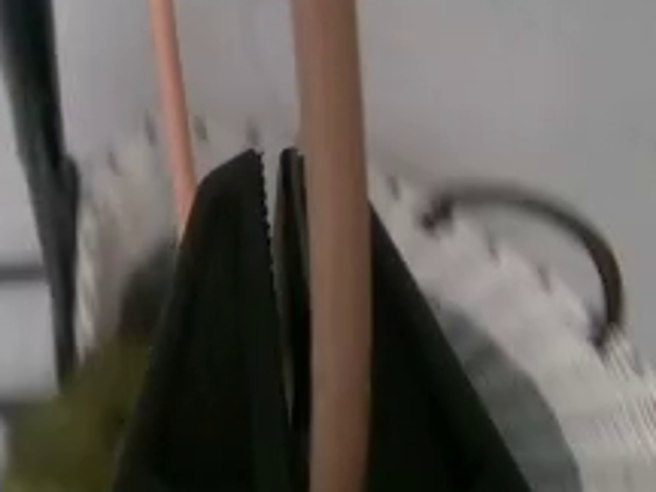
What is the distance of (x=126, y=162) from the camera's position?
2.151ft

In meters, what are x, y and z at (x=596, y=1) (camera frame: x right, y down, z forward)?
(0.333, -0.310, 1.285)

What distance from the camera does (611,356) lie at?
66.2cm

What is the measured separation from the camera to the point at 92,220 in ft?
2.063

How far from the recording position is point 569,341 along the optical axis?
686mm

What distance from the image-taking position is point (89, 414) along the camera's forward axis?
1.775 ft

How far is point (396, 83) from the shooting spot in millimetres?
1196

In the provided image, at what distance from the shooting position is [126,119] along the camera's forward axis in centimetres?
111.5

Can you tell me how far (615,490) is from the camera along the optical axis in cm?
72.1

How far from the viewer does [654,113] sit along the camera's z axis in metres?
1.257
